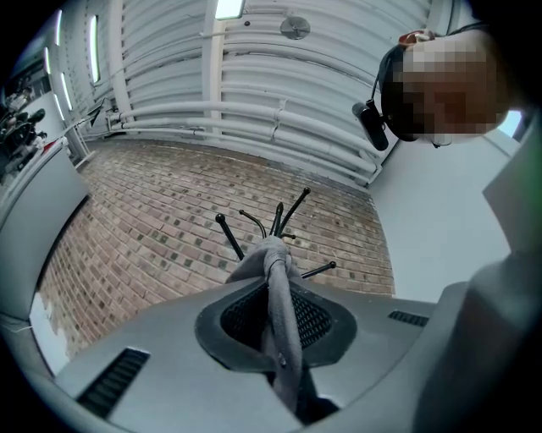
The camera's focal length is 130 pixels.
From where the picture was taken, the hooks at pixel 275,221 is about 449 mm away.
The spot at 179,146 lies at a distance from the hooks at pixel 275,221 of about 1477 mm.
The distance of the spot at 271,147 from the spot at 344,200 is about 817 mm.
